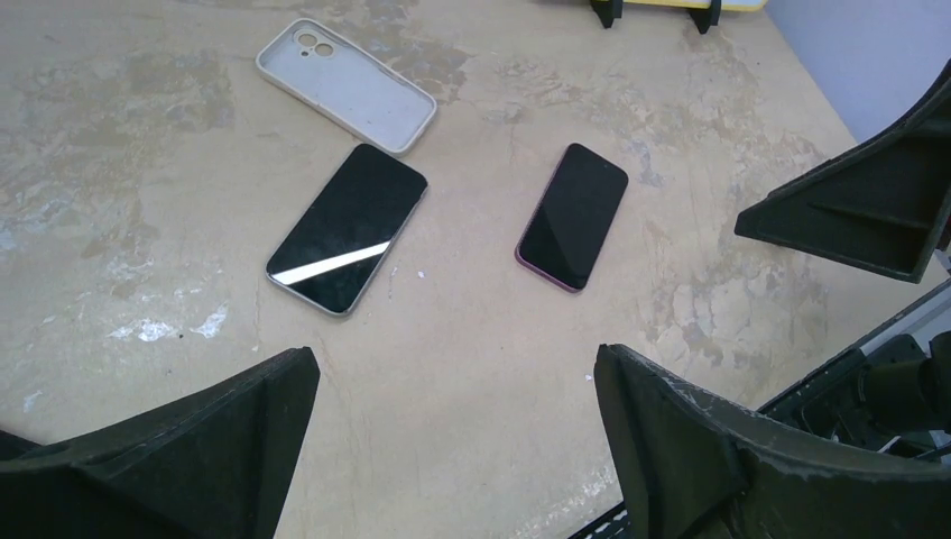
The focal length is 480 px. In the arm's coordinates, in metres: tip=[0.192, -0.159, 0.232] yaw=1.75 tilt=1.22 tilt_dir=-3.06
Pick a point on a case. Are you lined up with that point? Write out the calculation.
Case: at (347, 84)
Where the gripper would land, going straight down: (388, 419)
Gap right in the picture ≈ -0.058 m
Gap up in the picture ≈ 0.286 m
Picture right, in the arm's axes = (cos(yaw), sin(yaw)) = (cos(1.75), sin(1.75)) = (-0.178, 0.984)
Picture up, in the arm's axes = (-sin(yaw), cos(yaw)) = (-0.984, -0.178)
Move = gap right * picture right + gap up * picture up = -0.058 * (-0.178, 0.984) + 0.286 * (-0.984, -0.178) = (-0.271, -0.108) m
Target = tip + move = (0.192, -0.159) + (-0.271, -0.108) = (-0.079, -0.267) m
Distance to move = sqrt((-0.271)^2 + (-0.108)^2) = 0.292 m
Lined up (within 0.02 m)? 0.292 >= 0.02, so no
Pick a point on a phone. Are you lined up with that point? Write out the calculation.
Phone: at (349, 228)
Where the gripper would land, going straight down: (388, 419)
Gap right in the picture ≈ -0.042 m
Gap up in the picture ≈ 0.143 m
Picture right, in the arm's axes = (cos(yaw), sin(yaw)) = (cos(1.75), sin(1.75)) = (-0.178, 0.984)
Picture up, in the arm's axes = (-sin(yaw), cos(yaw)) = (-0.984, -0.178)
Move = gap right * picture right + gap up * picture up = -0.042 * (-0.178, 0.984) + 0.143 * (-0.984, -0.178) = (-0.133, -0.067) m
Target = tip + move = (0.192, -0.159) + (-0.133, -0.067) = (0.059, -0.226) m
Distance to move = sqrt((-0.133)^2 + (-0.067)^2) = 0.149 m
Lined up (within 0.02 m)? 0.149 >= 0.02, so no
